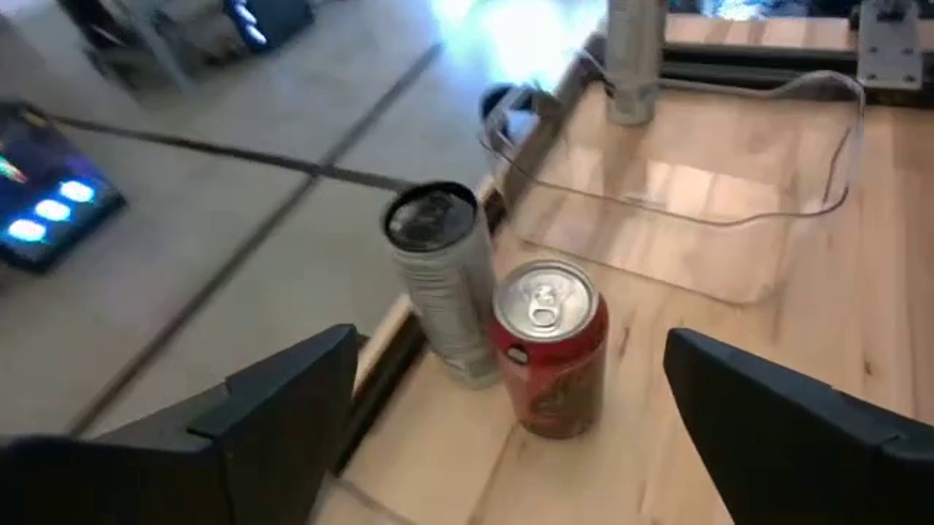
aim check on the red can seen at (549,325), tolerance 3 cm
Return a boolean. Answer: false
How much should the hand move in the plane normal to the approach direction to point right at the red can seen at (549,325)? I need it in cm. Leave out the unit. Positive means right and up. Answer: [2.9, -5.4]
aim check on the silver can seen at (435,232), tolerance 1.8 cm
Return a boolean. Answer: false
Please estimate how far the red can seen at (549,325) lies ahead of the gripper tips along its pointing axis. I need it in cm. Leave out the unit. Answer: 11.9
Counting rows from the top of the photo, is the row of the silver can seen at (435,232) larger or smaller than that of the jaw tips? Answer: smaller
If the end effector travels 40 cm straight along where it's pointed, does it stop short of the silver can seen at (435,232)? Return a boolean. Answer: false
